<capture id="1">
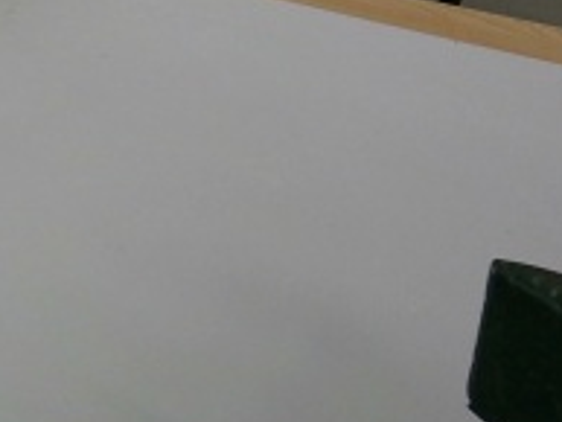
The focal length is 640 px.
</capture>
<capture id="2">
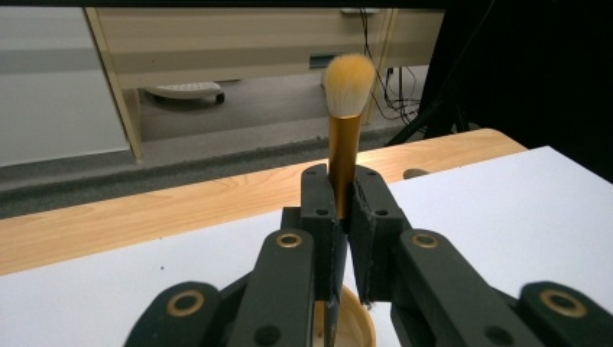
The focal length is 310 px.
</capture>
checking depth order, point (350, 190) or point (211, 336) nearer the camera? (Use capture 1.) point (211, 336)
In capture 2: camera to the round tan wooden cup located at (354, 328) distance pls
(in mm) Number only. 198
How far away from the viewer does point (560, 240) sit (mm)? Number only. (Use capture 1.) 274
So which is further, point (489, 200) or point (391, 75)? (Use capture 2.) point (391, 75)
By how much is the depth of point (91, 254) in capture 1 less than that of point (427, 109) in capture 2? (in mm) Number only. 1215
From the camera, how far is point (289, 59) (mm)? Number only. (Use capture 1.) 359
